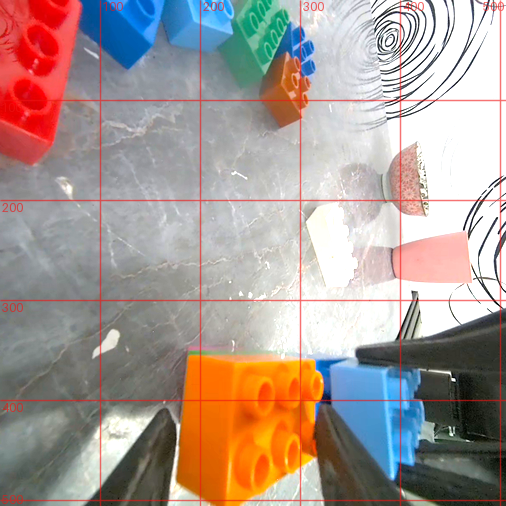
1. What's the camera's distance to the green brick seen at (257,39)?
173 millimeters
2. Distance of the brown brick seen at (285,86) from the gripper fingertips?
193 millimeters
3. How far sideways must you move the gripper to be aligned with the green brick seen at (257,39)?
right: 9 millimeters
